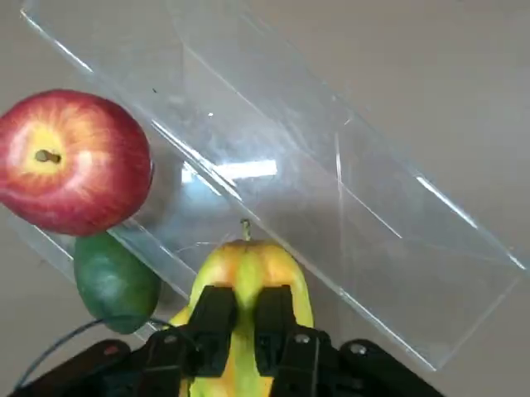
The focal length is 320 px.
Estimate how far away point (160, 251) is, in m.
0.300
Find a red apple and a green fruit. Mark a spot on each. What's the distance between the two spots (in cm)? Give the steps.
Red apple: at (72, 160), depth ≈ 15.4 cm
Green fruit: at (116, 280), depth ≈ 23.4 cm
Difference across the image ≈ 8.0 cm
Depth difference = 23.4 − 15.4 = 8.0 cm
Total distance = √(difference across the image² + depth difference²) = √(8.0² + 8.0²) = 11.3 cm
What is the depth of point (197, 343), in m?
0.111
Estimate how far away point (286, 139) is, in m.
0.314
